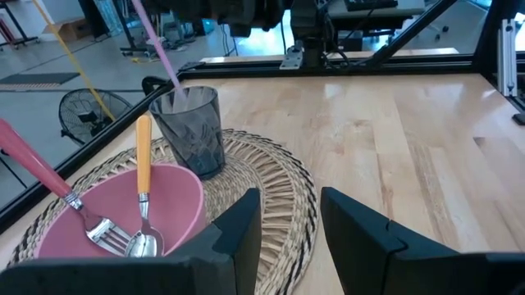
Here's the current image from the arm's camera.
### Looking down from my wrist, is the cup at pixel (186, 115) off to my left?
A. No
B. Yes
B

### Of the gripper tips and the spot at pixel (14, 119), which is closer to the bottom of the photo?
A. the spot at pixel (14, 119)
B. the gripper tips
B

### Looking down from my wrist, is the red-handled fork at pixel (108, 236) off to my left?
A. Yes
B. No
A

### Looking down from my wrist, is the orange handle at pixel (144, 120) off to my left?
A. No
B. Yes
B

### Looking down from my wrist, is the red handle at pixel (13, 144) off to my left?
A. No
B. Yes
B

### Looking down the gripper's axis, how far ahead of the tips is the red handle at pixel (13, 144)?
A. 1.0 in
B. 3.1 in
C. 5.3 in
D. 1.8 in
C

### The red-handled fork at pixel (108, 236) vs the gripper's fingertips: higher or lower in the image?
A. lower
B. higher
A

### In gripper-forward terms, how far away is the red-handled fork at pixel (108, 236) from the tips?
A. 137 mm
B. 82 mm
A

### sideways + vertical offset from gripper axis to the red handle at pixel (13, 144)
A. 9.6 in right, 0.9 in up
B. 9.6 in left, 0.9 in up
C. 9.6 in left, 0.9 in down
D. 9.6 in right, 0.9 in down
C

